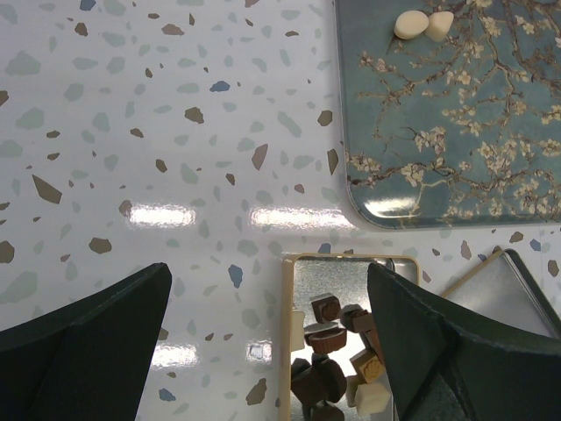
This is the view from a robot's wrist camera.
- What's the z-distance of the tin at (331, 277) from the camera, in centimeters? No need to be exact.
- 33 centimeters, roughly.
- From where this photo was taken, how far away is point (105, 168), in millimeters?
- 308 millimeters, roughly.
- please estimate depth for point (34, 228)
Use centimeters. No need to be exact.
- Its depth is about 29 centimeters.
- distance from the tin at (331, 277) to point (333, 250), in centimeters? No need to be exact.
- That's roughly 3 centimeters.
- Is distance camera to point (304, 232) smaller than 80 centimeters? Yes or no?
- yes
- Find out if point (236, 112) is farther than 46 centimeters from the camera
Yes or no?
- no
